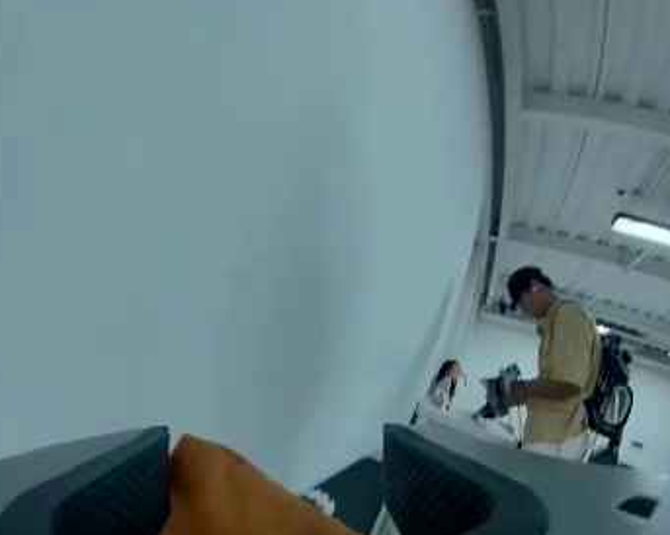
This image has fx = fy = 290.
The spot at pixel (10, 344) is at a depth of 10 centimeters.
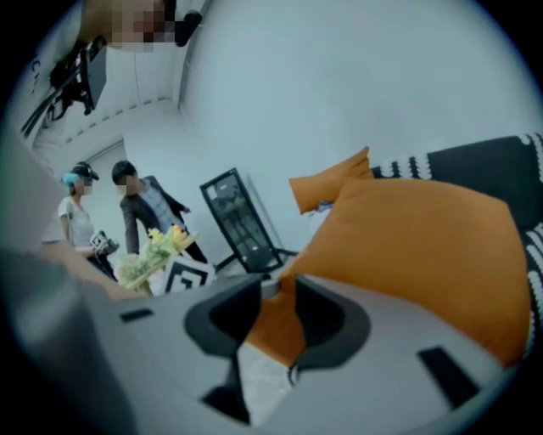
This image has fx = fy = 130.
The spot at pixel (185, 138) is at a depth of 155 centimeters.
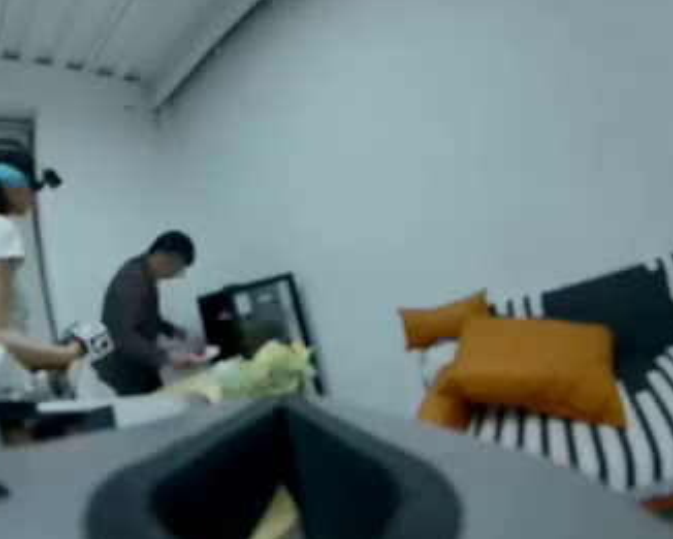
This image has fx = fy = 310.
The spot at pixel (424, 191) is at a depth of 134 centimeters.
